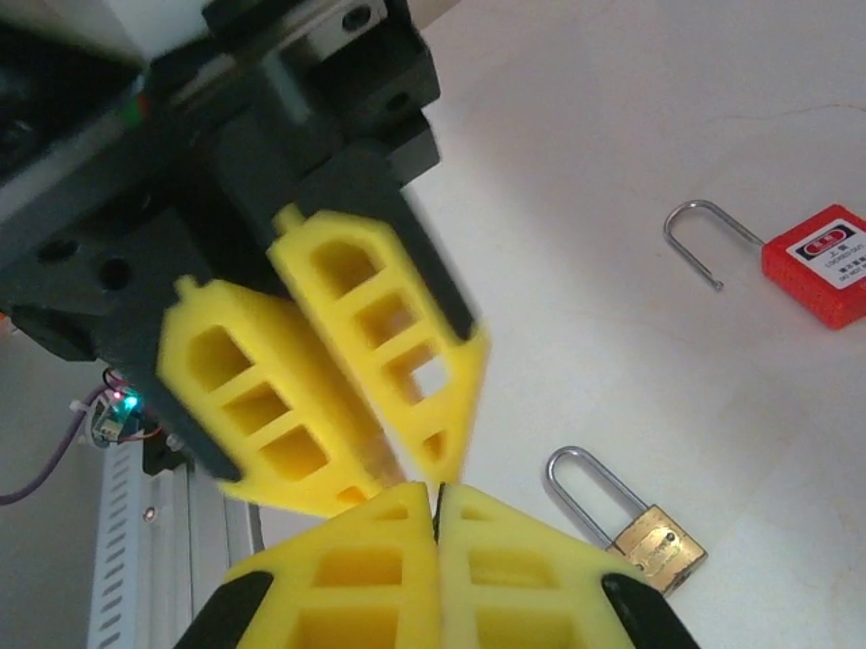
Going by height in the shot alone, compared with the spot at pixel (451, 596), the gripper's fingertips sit higher.
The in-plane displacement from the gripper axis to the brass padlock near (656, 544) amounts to 87 mm right and 99 mm down.
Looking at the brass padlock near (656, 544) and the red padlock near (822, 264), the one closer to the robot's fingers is the brass padlock.
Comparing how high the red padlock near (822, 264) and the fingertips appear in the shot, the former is higher.
